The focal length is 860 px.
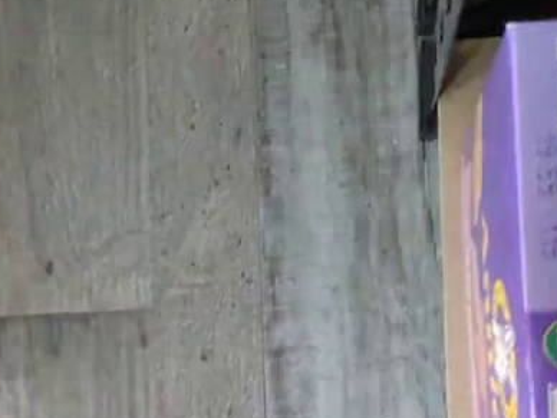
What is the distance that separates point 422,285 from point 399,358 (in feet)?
0.128

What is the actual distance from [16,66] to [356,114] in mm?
180

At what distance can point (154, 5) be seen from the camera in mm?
463

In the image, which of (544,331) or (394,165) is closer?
(544,331)

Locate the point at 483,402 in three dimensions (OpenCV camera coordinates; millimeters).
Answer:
(62, 58, 256)

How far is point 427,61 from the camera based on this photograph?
1.397ft

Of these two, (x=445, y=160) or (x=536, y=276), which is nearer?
(x=536, y=276)

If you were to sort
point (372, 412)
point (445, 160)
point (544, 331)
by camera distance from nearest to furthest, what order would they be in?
point (544, 331), point (445, 160), point (372, 412)

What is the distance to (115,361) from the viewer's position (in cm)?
44.9

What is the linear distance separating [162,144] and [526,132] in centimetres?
30.8

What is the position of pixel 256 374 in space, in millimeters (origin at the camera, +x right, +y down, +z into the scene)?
(-11, 84, 441)

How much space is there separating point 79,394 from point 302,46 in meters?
0.212

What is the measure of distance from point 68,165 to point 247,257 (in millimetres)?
105

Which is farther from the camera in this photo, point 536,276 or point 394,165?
point 394,165

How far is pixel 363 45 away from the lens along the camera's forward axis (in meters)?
0.450

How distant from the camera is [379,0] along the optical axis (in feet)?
1.480

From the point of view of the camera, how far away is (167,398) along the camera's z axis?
445 mm

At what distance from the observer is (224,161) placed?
452mm

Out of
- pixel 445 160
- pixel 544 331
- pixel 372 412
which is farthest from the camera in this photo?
pixel 372 412

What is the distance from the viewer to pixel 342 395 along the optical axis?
43.6 cm

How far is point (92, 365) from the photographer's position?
0.450 metres

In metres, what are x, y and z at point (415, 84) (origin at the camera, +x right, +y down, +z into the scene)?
(0.071, -0.065, 0.446)

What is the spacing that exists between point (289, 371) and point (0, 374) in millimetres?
149
